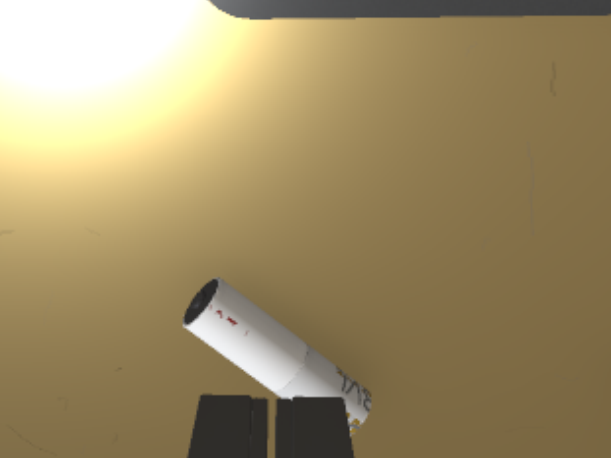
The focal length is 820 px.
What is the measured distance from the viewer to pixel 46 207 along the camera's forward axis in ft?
0.643

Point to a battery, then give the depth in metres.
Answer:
(270, 350), 0.197 metres

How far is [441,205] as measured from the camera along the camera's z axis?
0.180 m

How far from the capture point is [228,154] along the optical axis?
180 mm

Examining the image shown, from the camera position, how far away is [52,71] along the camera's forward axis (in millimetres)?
173
